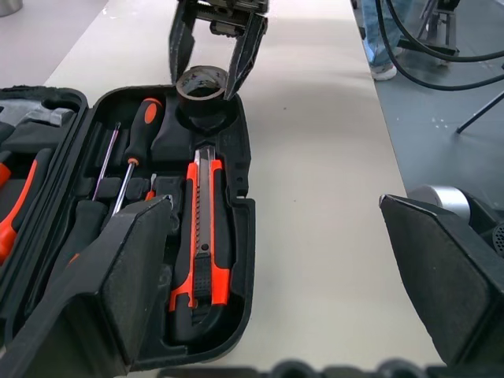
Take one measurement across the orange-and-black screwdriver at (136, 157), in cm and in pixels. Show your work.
Physical span ≈ 1.9 cm
Edge pixels: (124, 152), (145, 161)
Span in pixels = √((145 − 124)² + (161 − 152)²) = 23 px
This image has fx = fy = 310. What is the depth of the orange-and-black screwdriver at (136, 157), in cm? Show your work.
Distance = focal length × physical span ÷ span in pixels = 310 × 1.9 ÷ 23 = 25.6 cm
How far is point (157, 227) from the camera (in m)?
0.091
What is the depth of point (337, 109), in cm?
33.9
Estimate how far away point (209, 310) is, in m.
0.192
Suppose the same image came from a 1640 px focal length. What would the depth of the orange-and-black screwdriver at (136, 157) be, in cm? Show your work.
Distance = focal length × physical span ÷ span in pixels = 1640 × 1.9 ÷ 23 = 135.5 cm
